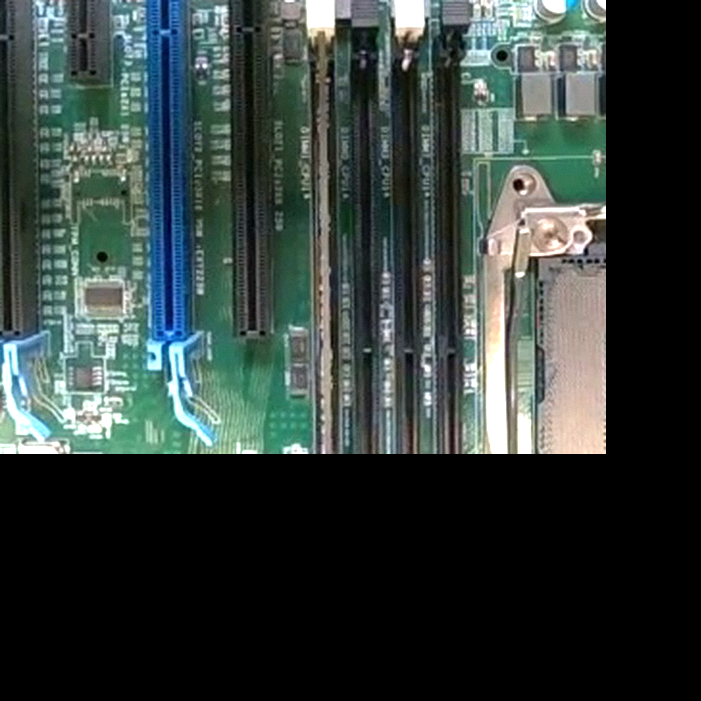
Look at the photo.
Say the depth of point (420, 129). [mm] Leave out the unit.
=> 190
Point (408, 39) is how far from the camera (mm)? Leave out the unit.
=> 177
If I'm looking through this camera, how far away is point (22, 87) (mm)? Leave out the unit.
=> 190
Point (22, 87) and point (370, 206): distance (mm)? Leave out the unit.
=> 94
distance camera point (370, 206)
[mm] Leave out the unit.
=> 190
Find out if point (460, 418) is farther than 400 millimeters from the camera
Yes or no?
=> No
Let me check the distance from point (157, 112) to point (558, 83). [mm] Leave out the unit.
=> 99
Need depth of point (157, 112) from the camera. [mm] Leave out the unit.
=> 187
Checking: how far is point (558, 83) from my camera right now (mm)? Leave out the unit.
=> 187
